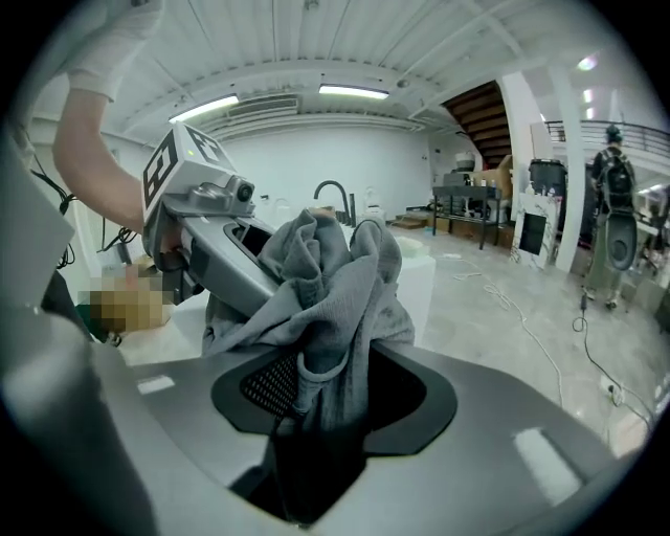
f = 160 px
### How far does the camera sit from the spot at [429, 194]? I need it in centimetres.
380.3 centimetres

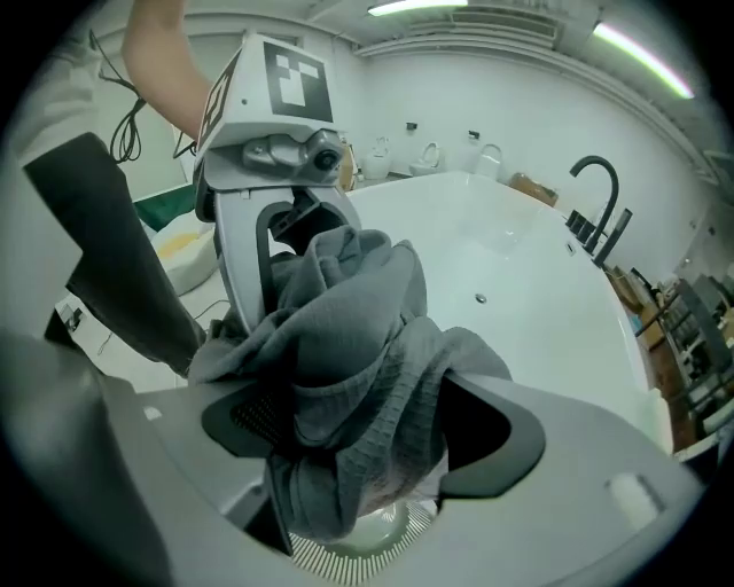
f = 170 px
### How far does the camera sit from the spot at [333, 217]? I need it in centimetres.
14.7 centimetres

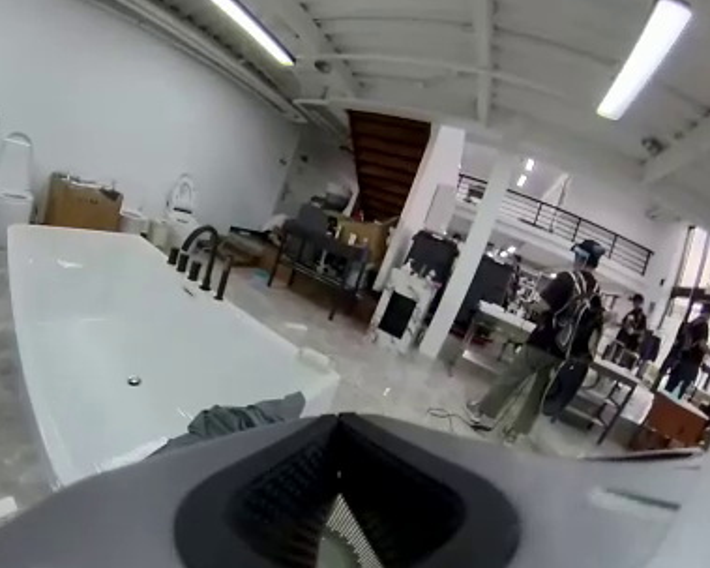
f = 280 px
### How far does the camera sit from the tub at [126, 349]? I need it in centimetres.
106.1 centimetres

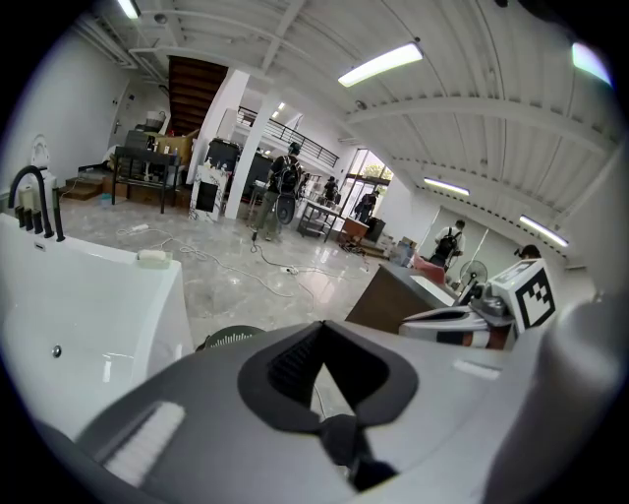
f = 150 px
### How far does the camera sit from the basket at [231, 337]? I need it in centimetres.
57.3 centimetres

